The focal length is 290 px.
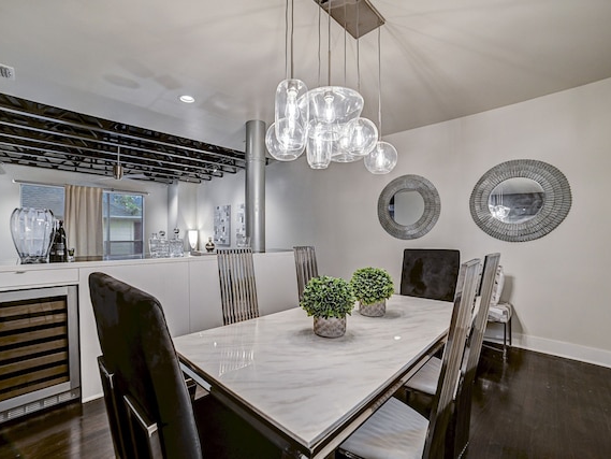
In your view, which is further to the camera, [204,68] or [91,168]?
[91,168]

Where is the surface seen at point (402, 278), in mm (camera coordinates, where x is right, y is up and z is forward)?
(1087, -558, 3347)

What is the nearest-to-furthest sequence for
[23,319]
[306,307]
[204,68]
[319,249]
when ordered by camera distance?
[306,307] → [23,319] → [204,68] → [319,249]

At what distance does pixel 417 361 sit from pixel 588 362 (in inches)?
110

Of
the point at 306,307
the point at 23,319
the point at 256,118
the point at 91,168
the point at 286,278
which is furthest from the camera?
the point at 91,168

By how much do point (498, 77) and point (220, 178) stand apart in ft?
19.4

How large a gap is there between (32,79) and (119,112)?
2.81 feet

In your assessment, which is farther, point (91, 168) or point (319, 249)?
point (91, 168)

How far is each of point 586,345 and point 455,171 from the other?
2152 mm

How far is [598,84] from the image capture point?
112 inches

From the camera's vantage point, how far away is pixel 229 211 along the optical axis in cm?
686

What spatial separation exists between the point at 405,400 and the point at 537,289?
2018mm

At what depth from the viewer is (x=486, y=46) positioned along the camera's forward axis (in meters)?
2.29

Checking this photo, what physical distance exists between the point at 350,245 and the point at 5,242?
6.74 m

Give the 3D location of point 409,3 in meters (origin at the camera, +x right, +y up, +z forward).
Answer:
(0.65, 1.41, 1.85)

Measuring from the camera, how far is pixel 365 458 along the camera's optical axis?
1.03 metres

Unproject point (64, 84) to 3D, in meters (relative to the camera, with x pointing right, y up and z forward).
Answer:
(-2.31, 1.39, 2.71)

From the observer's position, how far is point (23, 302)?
1867mm

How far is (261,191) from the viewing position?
12.8 ft

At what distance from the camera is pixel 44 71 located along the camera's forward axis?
2486mm

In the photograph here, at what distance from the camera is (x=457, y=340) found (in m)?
1.04

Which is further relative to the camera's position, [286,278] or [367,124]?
[286,278]

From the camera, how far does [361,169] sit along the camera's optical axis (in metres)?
4.57
